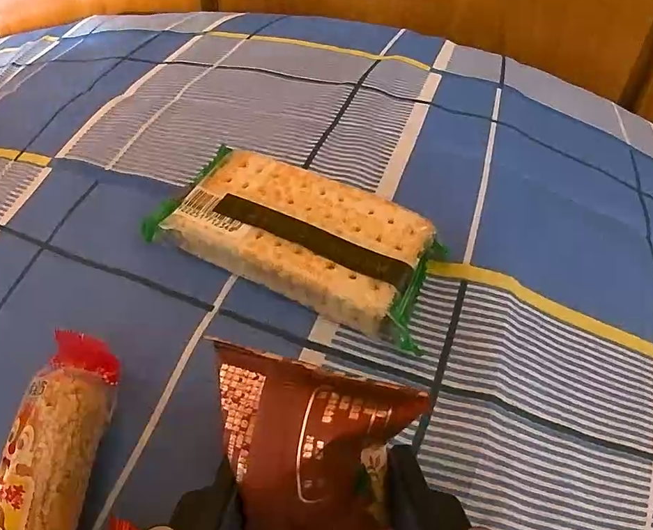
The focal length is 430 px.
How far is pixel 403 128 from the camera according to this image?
207mm

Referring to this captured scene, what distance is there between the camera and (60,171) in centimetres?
19.2

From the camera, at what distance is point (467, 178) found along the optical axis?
7.33 inches

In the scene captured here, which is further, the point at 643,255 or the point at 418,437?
the point at 643,255

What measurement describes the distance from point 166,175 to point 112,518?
5.73 inches

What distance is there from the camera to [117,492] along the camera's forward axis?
105 millimetres

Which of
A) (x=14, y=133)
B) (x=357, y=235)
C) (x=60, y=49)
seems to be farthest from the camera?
(x=60, y=49)

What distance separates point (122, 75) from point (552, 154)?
0.884ft

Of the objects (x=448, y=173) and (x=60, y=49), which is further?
(x=60, y=49)

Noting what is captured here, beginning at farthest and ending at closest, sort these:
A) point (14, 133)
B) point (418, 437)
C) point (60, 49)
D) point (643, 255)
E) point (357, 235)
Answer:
point (60, 49) → point (14, 133) → point (643, 255) → point (357, 235) → point (418, 437)

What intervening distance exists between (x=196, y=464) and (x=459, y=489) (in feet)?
0.258

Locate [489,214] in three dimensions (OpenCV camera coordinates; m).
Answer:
(0.069, -0.023, 0.173)

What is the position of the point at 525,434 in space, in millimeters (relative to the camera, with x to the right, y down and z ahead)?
(64, 51, 118)

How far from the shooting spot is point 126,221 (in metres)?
0.170

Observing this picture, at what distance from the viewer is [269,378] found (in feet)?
0.308

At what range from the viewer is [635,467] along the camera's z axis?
0.109 metres

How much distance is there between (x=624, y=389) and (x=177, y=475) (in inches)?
6.23

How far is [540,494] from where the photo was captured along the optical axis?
106 millimetres

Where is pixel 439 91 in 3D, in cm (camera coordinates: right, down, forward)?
(6.5, -10.4, 23.3)

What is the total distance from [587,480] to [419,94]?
0.208 meters

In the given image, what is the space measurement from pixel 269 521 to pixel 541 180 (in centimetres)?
18.8

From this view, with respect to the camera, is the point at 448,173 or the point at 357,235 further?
the point at 448,173

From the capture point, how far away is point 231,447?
0.089 meters
